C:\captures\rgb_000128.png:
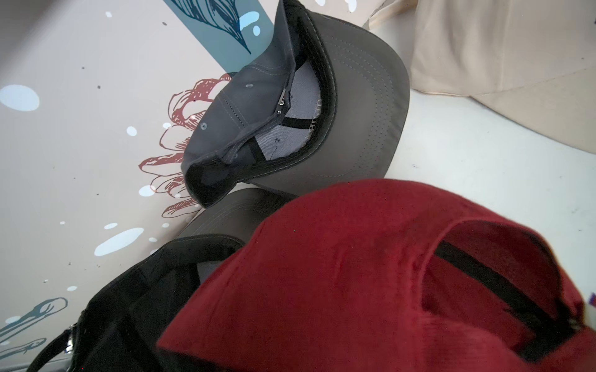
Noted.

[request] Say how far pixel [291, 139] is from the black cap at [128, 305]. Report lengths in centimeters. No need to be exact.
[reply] roughly 26 cm
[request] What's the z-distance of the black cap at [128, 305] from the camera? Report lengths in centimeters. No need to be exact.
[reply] roughly 23 cm
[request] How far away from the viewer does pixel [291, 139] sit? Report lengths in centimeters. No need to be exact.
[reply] roughly 29 cm
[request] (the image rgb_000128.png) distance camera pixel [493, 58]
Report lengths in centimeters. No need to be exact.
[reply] roughly 18 cm
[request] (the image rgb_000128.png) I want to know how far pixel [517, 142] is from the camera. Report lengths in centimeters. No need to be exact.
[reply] roughly 18 cm
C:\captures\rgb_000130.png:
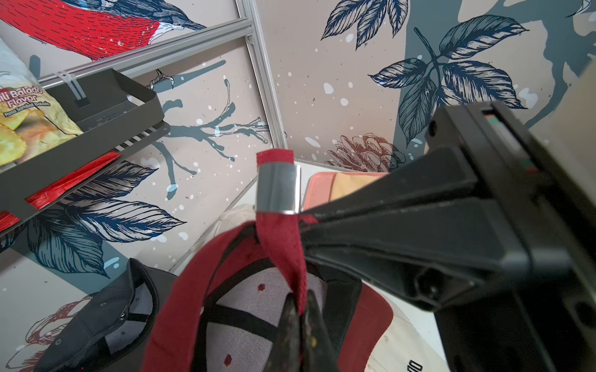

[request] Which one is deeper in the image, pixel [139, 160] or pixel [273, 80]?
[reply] pixel [273, 80]
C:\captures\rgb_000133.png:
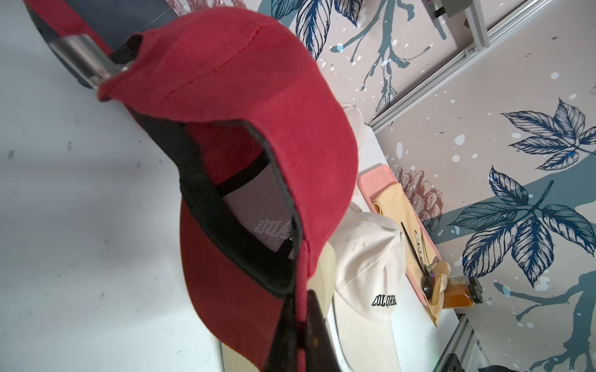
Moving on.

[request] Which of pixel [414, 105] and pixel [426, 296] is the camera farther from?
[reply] pixel [414, 105]
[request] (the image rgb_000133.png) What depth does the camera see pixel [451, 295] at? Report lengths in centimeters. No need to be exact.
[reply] roughly 58 cm
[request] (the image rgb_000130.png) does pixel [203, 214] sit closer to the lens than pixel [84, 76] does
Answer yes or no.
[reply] no
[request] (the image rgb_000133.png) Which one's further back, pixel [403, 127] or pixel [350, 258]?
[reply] pixel [403, 127]
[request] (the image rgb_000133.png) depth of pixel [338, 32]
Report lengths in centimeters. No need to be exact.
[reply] roughly 56 cm
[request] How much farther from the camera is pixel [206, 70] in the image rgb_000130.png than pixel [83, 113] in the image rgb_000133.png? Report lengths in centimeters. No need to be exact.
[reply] 32 cm
